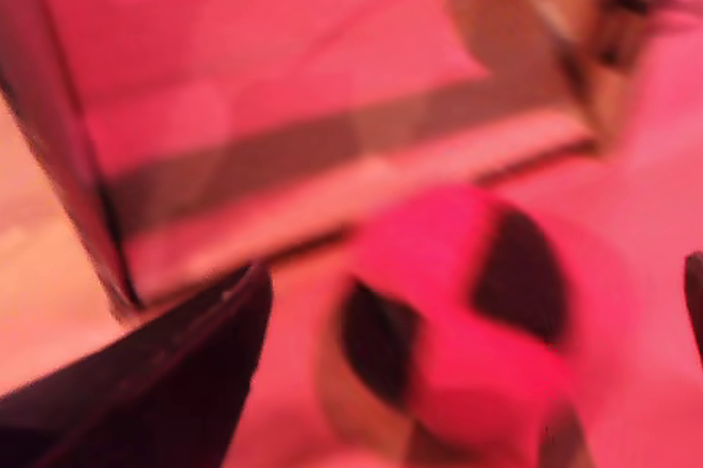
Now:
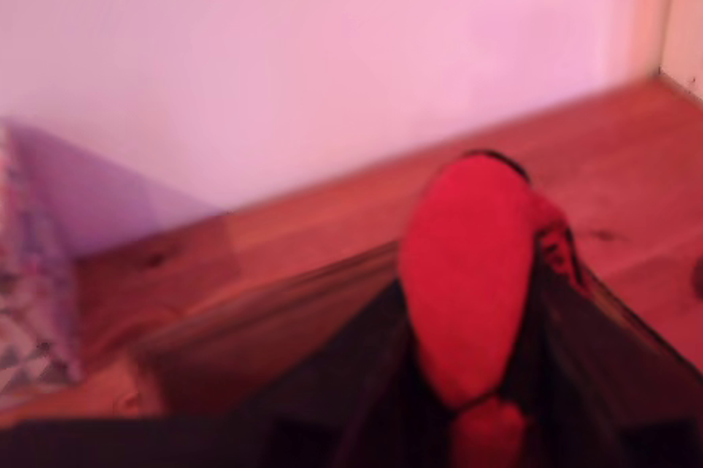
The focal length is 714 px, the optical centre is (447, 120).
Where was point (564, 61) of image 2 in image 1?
out of view
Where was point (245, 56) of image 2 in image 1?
out of view
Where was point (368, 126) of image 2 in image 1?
out of view
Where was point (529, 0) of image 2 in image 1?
out of view
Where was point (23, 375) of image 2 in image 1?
out of view
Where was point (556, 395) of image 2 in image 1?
on the gripper
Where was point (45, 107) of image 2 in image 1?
out of view
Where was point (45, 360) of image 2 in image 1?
out of view
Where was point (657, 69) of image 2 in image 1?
out of view
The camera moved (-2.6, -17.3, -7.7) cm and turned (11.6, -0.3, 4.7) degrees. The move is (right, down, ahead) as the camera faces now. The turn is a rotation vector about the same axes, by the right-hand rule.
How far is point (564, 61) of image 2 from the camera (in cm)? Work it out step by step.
Match in image 1: out of view, so can't triangulate
Depth by eye ≈ 60.8 cm
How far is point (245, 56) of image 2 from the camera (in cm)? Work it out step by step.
Match in image 1: out of view, so can't triangulate
Depth by eye ≈ 48.0 cm
